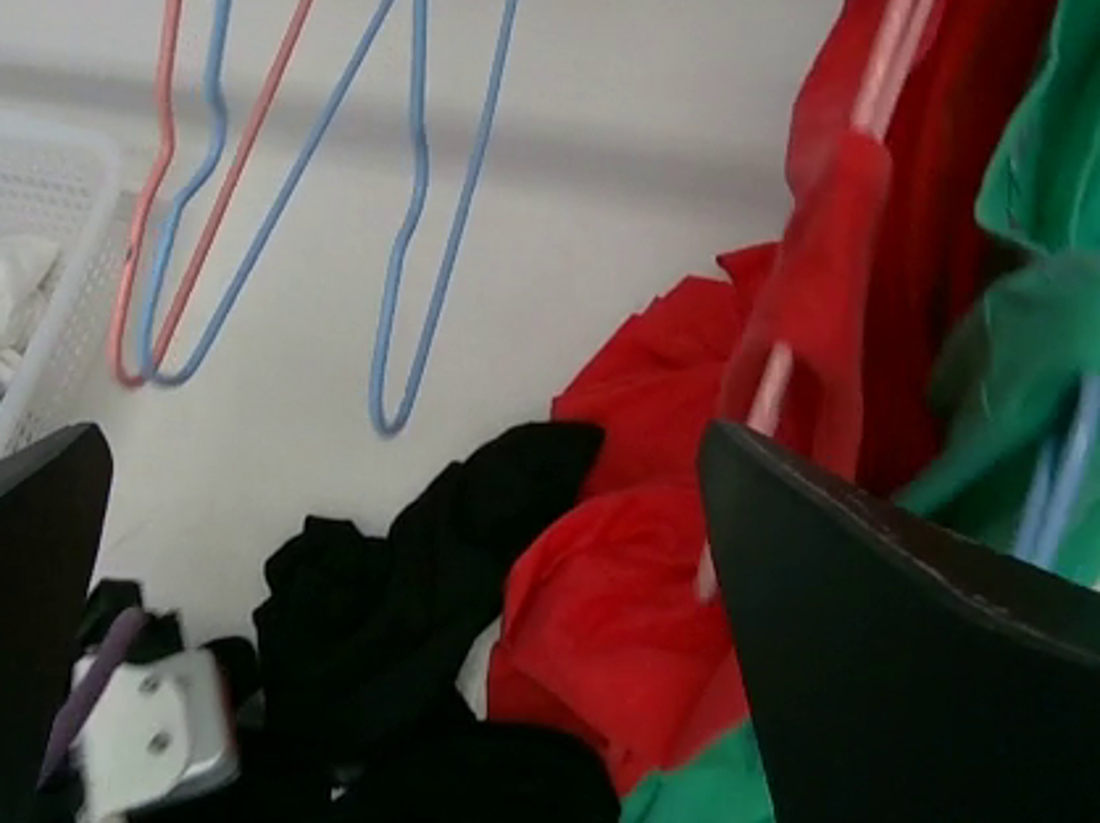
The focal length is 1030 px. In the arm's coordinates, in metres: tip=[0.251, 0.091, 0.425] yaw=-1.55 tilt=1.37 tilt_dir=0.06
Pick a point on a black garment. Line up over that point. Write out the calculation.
Black garment: at (367, 621)
Where the gripper would land: (555, 734)
Gap right in the picture ≈ -0.090 m
Gap up in the picture ≈ 0.054 m
Picture right, in the arm's axes = (cos(yaw), sin(yaw)) = (cos(-1.55), sin(-1.55)) = (0.021, -1.000)
Picture up, in the arm's axes = (-sin(yaw), cos(yaw)) = (1.000, 0.021)
Move = gap right × picture right + gap up × picture up = -0.090 × (0.021, -1.000) + 0.054 × (1.000, 0.021) = (0.052, 0.091) m
Target = tip + move = (0.251, 0.091) + (0.052, 0.091) = (0.303, 0.182) m
Length of the move = √(0.052² + 0.091²) = 0.105 m
Lined up before moving (within 0.02 m)? 0.105 ≥ 0.02, so no
